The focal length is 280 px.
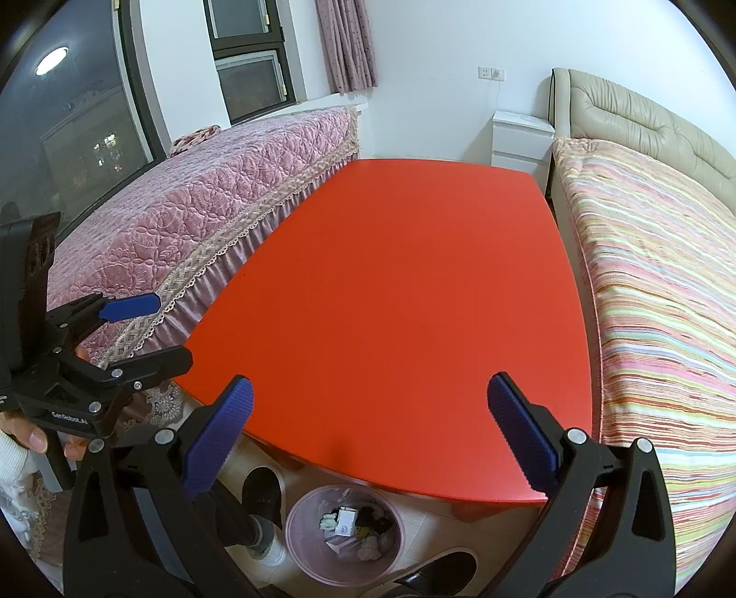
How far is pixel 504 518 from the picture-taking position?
46.3 cm

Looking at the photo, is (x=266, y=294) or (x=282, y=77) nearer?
(x=266, y=294)

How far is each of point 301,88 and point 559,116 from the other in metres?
1.51

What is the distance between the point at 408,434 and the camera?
0.24m

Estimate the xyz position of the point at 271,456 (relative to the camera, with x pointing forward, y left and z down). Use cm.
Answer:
(56.0, 22.4, 36.7)

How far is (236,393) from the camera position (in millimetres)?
96

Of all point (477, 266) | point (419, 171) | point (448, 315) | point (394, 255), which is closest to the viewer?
point (448, 315)

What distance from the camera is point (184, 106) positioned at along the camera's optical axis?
0.76 m

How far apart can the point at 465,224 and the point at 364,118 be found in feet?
5.90

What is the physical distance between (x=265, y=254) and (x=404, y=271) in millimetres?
249

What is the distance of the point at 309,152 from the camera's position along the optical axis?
1.892 feet

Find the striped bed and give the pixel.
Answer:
(658,295)

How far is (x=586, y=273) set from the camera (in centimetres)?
50.6

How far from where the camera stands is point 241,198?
0.47 metres

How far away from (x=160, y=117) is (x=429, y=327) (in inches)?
47.33

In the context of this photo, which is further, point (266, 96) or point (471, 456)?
point (266, 96)

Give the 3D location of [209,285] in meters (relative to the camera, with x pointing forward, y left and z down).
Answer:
(0.456, 0.286, -0.023)

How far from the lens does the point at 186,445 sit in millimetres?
64
